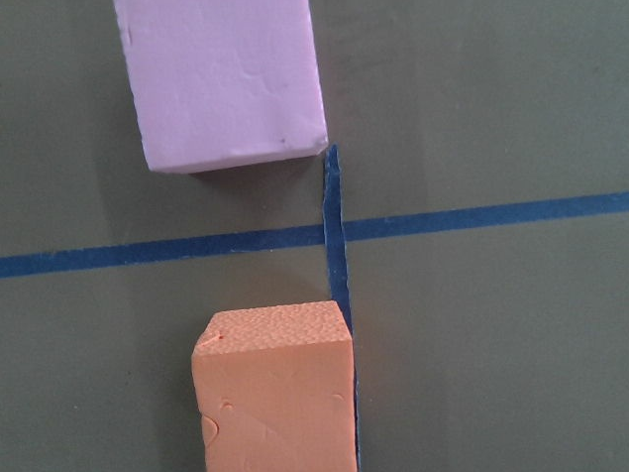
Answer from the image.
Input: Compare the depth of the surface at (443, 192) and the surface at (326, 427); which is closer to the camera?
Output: The surface at (326, 427)
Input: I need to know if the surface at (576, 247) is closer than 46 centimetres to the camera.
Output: Yes
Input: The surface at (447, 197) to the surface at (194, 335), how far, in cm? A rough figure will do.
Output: 14 centimetres
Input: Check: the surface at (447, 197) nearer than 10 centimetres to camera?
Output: No
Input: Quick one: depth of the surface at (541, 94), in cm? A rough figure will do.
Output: 22 centimetres
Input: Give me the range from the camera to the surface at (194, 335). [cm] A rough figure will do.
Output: 22 centimetres
